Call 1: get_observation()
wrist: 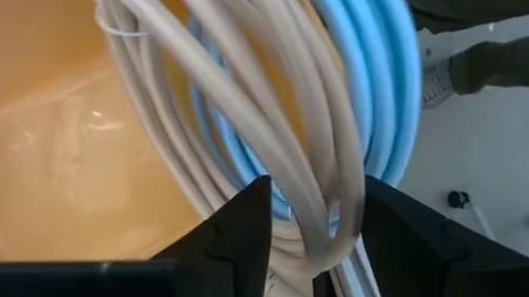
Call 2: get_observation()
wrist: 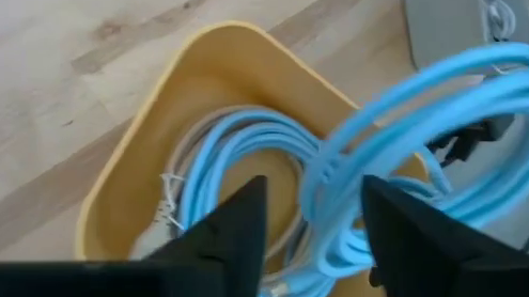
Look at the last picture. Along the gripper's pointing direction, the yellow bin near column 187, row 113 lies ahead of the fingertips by 0.125 m.
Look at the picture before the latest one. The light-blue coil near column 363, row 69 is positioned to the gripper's right.
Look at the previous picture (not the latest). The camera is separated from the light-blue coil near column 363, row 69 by 0.101 m.
